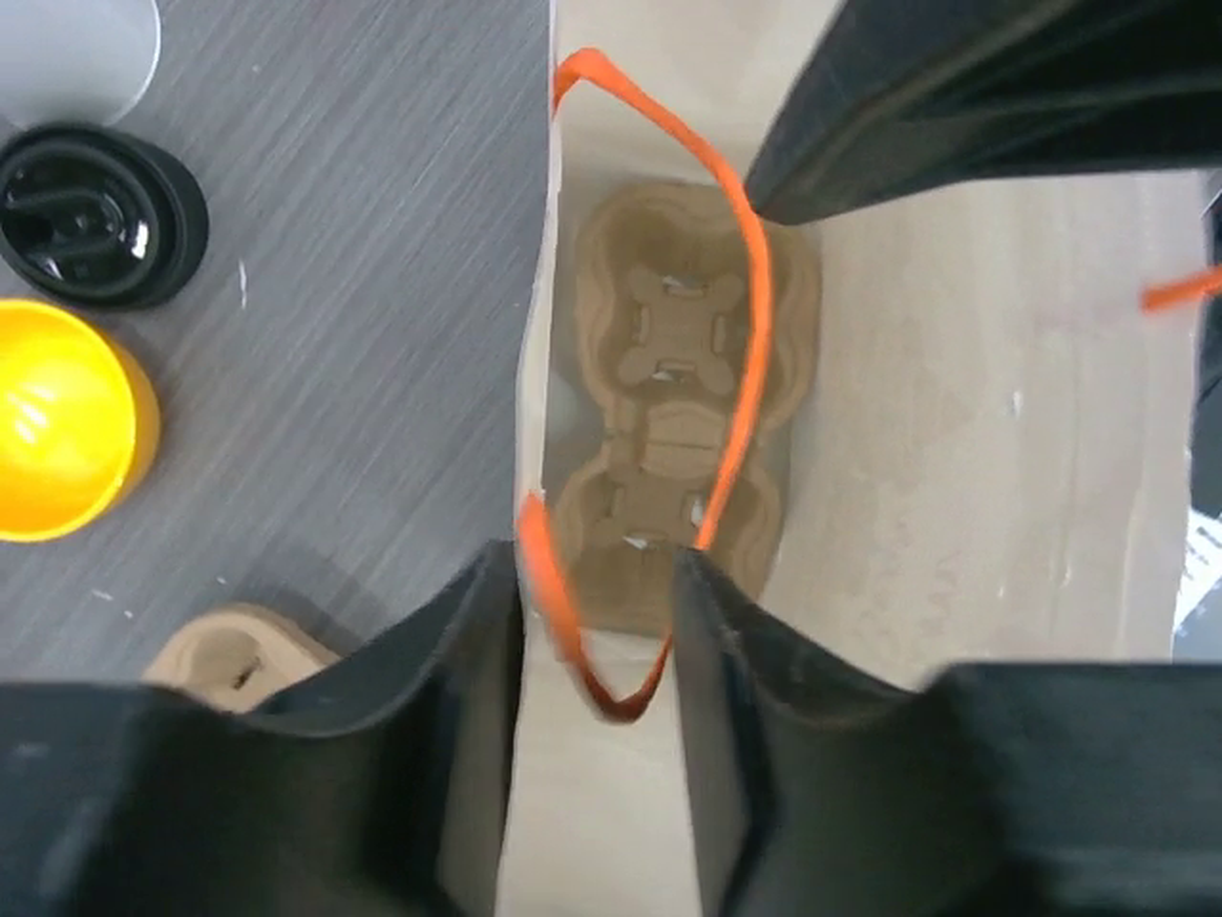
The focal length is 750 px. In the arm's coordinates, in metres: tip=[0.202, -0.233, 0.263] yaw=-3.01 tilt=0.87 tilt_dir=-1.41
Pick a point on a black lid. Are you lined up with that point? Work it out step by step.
Black lid: at (104, 214)
Where the gripper would land, going straight down: (615, 496)
Offset right in the picture ≈ -0.244 m
Offset up in the picture ≈ 0.133 m
Picture right, in the arm's axes = (cos(yaw), sin(yaw)) = (cos(-3.01), sin(-3.01)) = (-0.991, -0.131)
Picture up, in the arm's axes = (-sin(yaw), cos(yaw)) = (0.131, -0.991)
Move = offset right × picture right + offset up × picture up = -0.244 × (-0.991, -0.131) + 0.133 × (0.131, -0.991) = (0.259, -0.100) m
New position = tip + move = (0.202, -0.233) + (0.259, -0.100) = (0.461, -0.333) m
Length of the move = √(0.259² + (-0.100)²) = 0.278 m
Lined up (within 0.02 m)? 0.278 ≥ 0.02, so no
